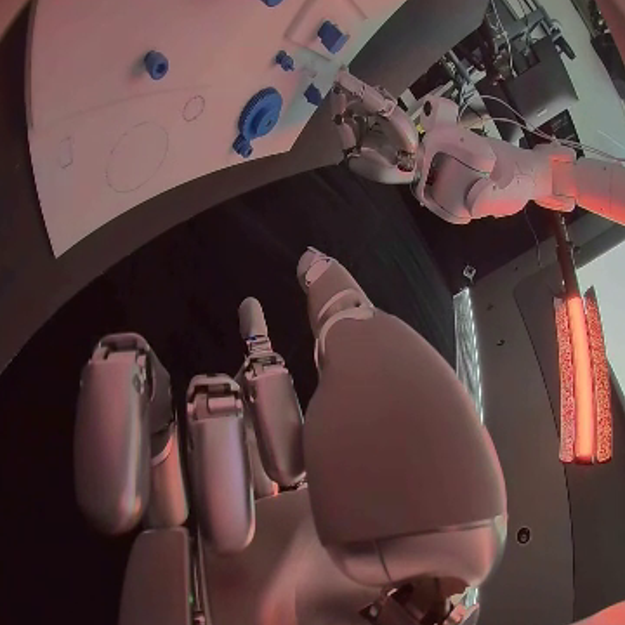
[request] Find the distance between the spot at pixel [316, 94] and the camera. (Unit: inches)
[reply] roughly 11.4 inches
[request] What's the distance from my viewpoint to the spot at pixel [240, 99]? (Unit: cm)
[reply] roughly 21.6 centimeters
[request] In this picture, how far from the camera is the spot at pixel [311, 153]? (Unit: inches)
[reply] roughly 21.4 inches
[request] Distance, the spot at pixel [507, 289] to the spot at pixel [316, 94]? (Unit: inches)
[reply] roughly 100.3 inches
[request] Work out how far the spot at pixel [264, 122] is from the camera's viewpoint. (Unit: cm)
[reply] roughly 25.5 centimeters
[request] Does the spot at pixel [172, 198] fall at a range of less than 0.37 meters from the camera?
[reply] yes
